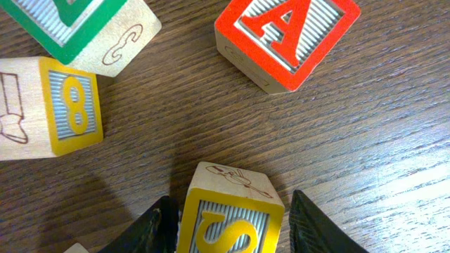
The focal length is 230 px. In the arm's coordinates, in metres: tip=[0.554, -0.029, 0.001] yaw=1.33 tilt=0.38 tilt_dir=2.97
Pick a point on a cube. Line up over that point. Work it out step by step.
Cube: at (233, 213)
Where the gripper would land: (222, 207)
Error right in the image ≈ 0.004 m
Error up in the image ≈ 0.009 m (measured in the arm's xy plane; from this camera angle, the point appears below the landing spot)
Image right, in the arm's axes = (cos(yaw), sin(yaw)) = (cos(1.33), sin(1.33)) = (0.238, 0.971)
Image up, in the arm's axes = (-sin(yaw), cos(yaw)) = (-0.971, 0.238)
Move = error right × image right + error up × image up = 0.004 × (0.238, 0.971) + 0.009 × (-0.971, 0.238) = (-0.008, 0.006) m
New position = tip + move = (0.554, -0.029) + (-0.008, 0.006) = (0.546, -0.023) m
Length of the move = √((-0.008)² + 0.006²) = 0.010 m
Already lined up (within 0.02 m)? 0.010 < 0.02, so yes
